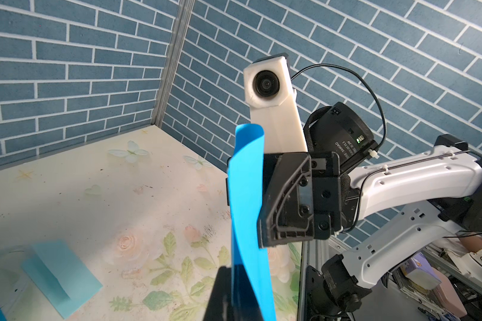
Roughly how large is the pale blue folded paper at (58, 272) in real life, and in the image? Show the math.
Physical span ≈ 13.7 cm
Endpoints: (34, 244), (84, 303)
Span in pixels = √((84 − 34)² + (303 − 244)²) = 77 px
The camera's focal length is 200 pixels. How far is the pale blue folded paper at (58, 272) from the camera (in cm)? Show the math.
Depth = focal length × physical span ÷ span in pixels = 200 × 13.7 ÷ 77 = 35.6 cm
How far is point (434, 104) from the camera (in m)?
0.53
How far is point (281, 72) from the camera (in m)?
0.14
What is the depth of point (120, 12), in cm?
51.5
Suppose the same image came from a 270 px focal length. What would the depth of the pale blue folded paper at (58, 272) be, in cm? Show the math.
Depth = focal length × physical span ÷ span in pixels = 270 × 13.7 ÷ 77 = 48.0 cm
